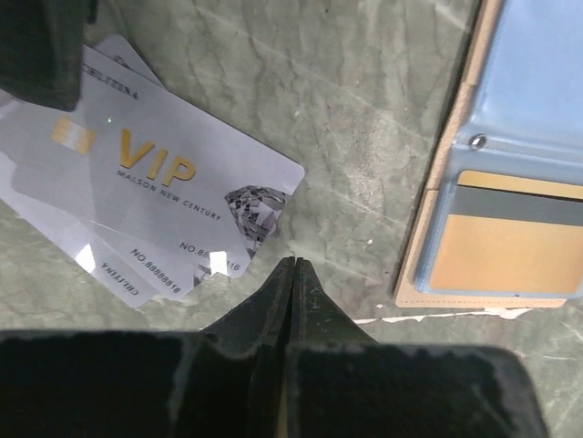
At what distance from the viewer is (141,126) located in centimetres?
13.5

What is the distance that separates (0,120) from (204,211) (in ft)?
0.226

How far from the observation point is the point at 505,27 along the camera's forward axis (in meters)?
0.135

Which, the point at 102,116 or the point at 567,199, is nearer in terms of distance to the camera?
the point at 102,116

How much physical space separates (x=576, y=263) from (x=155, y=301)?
7.67 inches

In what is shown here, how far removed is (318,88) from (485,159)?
7.4 cm

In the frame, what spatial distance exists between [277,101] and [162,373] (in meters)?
0.120

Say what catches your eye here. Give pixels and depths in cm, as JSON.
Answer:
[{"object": "orange card", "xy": [521, 256], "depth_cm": 17.4}, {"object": "holder", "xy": [438, 220], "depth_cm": 16.0}]

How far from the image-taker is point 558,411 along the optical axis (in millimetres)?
254

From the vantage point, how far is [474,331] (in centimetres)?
20.6

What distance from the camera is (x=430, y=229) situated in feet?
0.542

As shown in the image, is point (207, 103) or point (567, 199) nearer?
point (207, 103)

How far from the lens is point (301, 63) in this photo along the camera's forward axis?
135 mm

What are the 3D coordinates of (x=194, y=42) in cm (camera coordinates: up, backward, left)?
(5.6, -12.7, 3.1)

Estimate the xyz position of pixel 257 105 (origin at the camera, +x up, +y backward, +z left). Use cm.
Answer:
(4.0, -13.9, 1.2)

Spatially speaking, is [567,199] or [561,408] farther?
[561,408]

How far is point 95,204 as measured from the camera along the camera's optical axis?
0.471 feet

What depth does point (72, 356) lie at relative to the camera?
34mm
